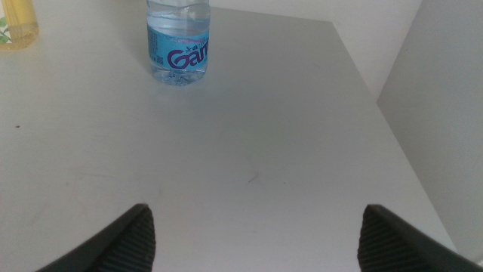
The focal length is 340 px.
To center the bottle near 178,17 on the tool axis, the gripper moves 0.070 meters to the left and 0.067 meters up.
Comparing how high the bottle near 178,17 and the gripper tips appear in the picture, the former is higher.
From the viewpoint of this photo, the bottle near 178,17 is 0.342 meters away.
